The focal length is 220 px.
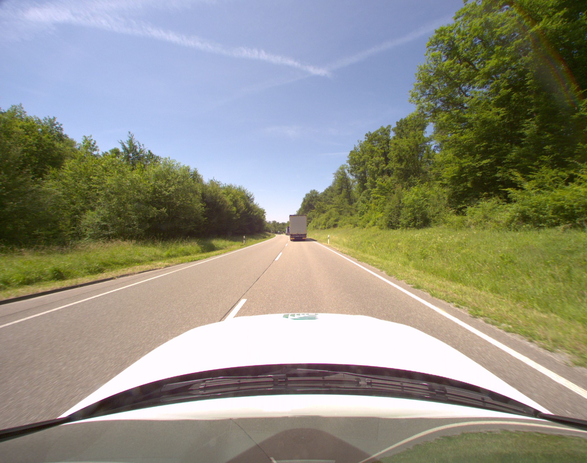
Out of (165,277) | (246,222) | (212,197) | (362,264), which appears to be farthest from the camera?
(246,222)

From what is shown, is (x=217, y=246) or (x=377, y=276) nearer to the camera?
(x=377, y=276)

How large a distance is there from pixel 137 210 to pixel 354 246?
18016mm

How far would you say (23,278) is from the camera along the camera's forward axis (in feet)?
25.3

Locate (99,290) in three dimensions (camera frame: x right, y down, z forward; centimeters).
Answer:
(-544, 163, 603)

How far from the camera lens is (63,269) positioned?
29.7 ft

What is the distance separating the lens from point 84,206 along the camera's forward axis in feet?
58.1

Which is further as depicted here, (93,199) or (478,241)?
(93,199)

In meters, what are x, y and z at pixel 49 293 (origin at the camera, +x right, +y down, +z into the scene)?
(-6.54, 1.65, 5.79)

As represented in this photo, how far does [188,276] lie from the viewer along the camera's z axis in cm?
763

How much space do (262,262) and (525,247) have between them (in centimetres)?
1031

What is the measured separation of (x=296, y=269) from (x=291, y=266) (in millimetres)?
634

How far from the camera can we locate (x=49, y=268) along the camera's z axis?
8612mm

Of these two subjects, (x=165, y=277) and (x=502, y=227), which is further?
(x=502, y=227)

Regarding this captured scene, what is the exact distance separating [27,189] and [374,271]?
743 inches

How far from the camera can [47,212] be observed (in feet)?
44.6

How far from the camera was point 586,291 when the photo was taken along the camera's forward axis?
482 cm

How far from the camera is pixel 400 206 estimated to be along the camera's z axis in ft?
76.0

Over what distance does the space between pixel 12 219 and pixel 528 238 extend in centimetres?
2467

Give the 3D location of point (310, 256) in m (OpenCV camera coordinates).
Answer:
(0.77, 1.55, 13.17)

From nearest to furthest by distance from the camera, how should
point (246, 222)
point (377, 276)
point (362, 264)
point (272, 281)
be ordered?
point (272, 281) → point (377, 276) → point (362, 264) → point (246, 222)

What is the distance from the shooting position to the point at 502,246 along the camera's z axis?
8.54 m

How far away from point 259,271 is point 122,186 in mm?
14421
